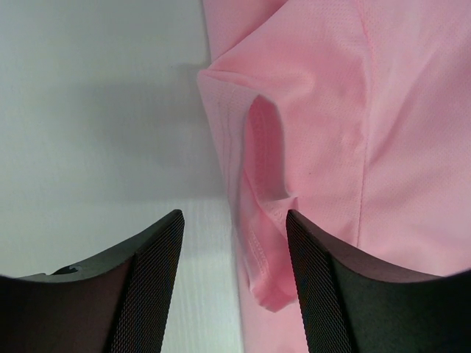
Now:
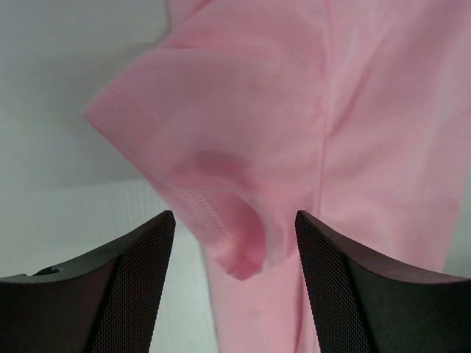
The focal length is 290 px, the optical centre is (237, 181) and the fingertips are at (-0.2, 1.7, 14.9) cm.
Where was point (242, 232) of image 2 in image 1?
[275, 260]
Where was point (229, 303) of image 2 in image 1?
[261, 338]
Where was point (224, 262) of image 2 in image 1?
[259, 292]
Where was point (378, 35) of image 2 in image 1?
[422, 60]
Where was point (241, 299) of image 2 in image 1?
[272, 334]
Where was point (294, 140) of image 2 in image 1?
[331, 166]
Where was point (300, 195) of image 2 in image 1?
[338, 225]
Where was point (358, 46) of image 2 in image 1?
[399, 72]
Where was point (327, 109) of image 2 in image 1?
[367, 136]
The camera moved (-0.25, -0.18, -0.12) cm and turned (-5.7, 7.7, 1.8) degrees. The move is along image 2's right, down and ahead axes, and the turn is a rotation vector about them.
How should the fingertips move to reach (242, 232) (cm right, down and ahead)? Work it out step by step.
Same point in image 1: (275, 260)
Lens distortion: small
With the camera's turn undone = (275, 260) rotated by (5.7, -7.7, -1.8) degrees = (237, 229)
Disparity in x = 237 - 242 = -5 px, too small to triangulate
Estimated depth ≈ 19.1 cm
Right of the camera = (x - centre x) × depth / focal length = (242 - 237) × 19.1 / 290 = 0.3 cm
Down from the camera = (y - centre y) × depth / focal length = (232 - 181) × 19.1 / 290 = 3.4 cm
From the fingertips = (right, down, depth) - fingertips = (0.3, 3.4, 19.1) - (-0.2, 1.7, 14.9) = (0.5, 1.7, 4.2) cm
Between the fingers? no
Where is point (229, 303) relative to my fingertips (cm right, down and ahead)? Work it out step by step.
Same point in image 1: (261, 338)
Lens distortion: small
With the camera's turn undone = (261, 338) rotated by (5.7, -7.7, -1.8) degrees = (226, 302)
Disparity in x = 226 - 229 = -3 px, too small to triangulate
Estimated depth ≈ 21.5 cm
Right of the camera = (x - centre x) × depth / focal length = (229 - 237) × 21.5 / 290 = -0.6 cm
Down from the camera = (y - centre y) × depth / focal length = (303 - 181) × 21.5 / 290 = 9.0 cm
From the fingertips = (right, down, depth) - fingertips = (-0.6, 9.0, 21.5) - (-0.2, 1.7, 14.9) = (-0.4, 7.3, 6.6) cm
Between the fingers? no
